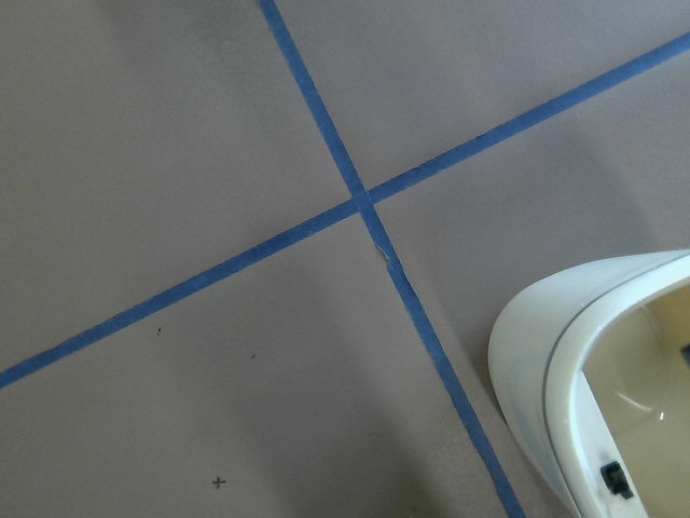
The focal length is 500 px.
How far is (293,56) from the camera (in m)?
0.339

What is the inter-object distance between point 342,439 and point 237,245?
0.486ft

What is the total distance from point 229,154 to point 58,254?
0.132m

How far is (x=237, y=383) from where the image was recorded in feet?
1.097

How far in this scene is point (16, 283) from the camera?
0.333 meters

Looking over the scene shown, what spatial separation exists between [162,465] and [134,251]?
0.144 meters

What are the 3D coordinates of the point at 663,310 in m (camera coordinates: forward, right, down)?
(0.330, 0.210, 0.035)

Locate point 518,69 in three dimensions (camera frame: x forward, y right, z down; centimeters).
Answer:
(34.0, 11.7, -12.8)

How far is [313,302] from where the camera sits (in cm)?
33.5

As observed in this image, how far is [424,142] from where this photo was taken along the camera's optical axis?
0.338 metres

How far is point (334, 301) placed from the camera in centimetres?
33.5

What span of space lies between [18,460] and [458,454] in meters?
0.295

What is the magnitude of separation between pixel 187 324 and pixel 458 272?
186 millimetres

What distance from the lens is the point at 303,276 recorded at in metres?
0.335

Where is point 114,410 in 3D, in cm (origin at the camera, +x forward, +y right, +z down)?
(33.3, -15.5, 10.2)

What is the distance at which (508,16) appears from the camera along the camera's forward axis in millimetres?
342

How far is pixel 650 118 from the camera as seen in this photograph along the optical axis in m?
0.341

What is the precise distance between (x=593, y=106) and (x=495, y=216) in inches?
4.00
